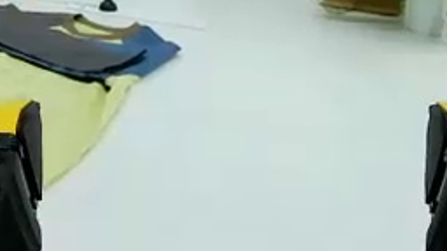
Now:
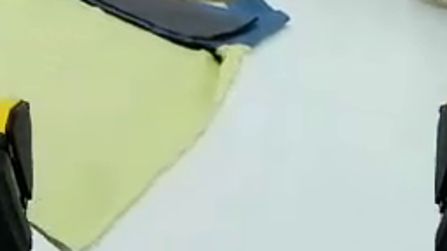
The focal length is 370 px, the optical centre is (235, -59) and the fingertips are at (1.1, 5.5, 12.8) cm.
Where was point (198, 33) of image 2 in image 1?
[90, 68]
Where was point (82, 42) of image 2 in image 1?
out of view
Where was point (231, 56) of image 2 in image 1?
[117, 86]
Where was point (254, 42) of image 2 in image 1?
[143, 72]
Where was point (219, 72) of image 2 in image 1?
[105, 101]
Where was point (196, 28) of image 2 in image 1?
[89, 64]
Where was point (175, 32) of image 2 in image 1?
[70, 68]
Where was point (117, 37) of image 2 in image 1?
[19, 77]
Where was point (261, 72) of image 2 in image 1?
[149, 99]
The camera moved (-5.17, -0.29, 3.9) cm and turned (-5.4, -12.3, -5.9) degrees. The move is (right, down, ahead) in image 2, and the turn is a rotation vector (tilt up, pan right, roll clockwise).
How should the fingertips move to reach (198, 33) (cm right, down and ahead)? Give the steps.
In image 1: (90, 68)
Lens distortion: too large to triangulate
Estimated depth ≈ 37.5 cm
Right of the camera ≈ -3.9 cm
Down from the camera ≈ 9.7 cm
Offset = (right, down, depth) − fingertips = (-3.9, 9.7, 37.5) − (1.1, 5.5, 12.8) = (-5.0, 4.2, 24.7) cm
If I closed now, would that point be between the fingertips? no
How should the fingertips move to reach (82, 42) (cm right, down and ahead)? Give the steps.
In image 1: out of view, so can't triangulate
Estimated depth ≈ 32.6 cm
Right of the camera ≈ -14.7 cm
Down from the camera ≈ 9.8 cm
Offset = (right, down, depth) − fingertips = (-14.7, 9.8, 32.6) − (1.1, 5.5, 12.8) = (-15.8, 4.3, 19.8) cm
If I closed now, would that point be between the fingertips? no
